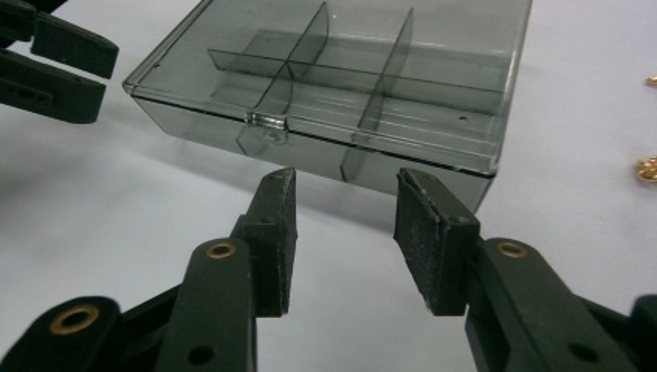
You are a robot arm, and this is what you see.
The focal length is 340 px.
Which is at a greater distance from the camera, point (541, 323) or point (546, 106)?
=> point (546, 106)
point (247, 148) vs point (271, 220), which is further away
=> point (247, 148)
Measure point (546, 106) to point (247, 148), straight line. [centimeters] Roughly is fine.
=> 16 cm
Please determine how far apart point (403, 33) and point (194, 129) are. [centimeters] Roughly is fine.
=> 13 cm
